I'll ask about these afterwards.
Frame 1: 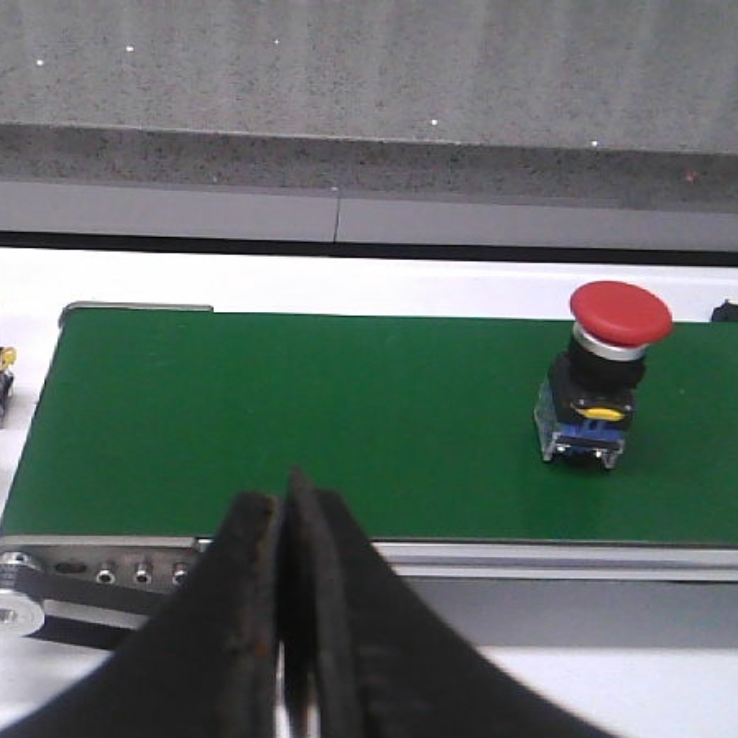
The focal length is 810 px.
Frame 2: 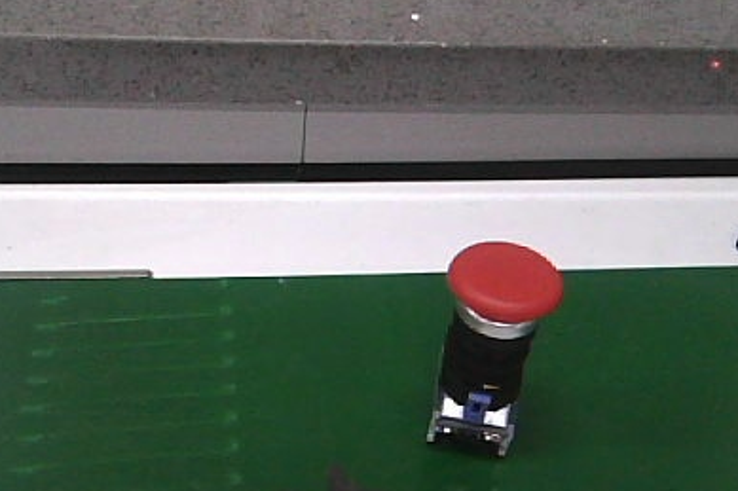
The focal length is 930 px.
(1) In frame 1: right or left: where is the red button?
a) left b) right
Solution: b)
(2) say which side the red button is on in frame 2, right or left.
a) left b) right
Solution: b)
